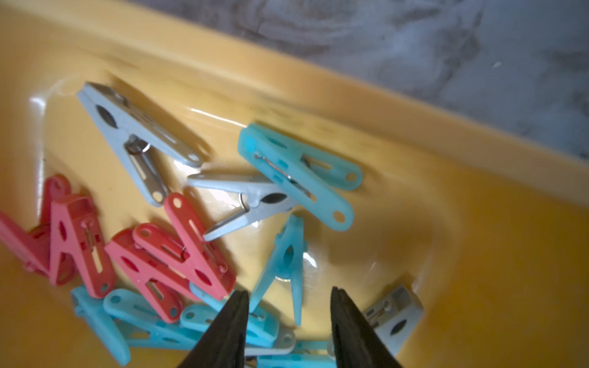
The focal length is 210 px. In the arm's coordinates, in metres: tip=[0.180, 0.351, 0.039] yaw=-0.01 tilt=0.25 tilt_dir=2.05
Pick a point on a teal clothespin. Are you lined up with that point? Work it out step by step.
Teal clothespin: at (285, 261)
Spot straight below the gripper: (294, 283)
Gap right in the picture ~ -0.004 m
Gap up in the picture ~ 0.013 m
Picture right, in the arm's axes = (cos(yaw), sin(yaw)) = (cos(-0.01), sin(-0.01)) = (1.000, -0.010)
Picture up, in the arm's axes = (-sin(yaw), cos(yaw)) = (0.010, 1.000)
Move = gap right * picture right + gap up * picture up = -0.004 * (1.000, -0.010) + 0.013 * (0.010, 1.000) = (-0.004, 0.013) m
Target = tip + move = (0.180, 0.351) + (-0.004, 0.013) = (0.176, 0.364) m
Length of the move = sqrt((-0.004)**2 + 0.013**2) = 0.014 m
Lined up (within 0.02 m)? 0.014 < 0.02, so yes
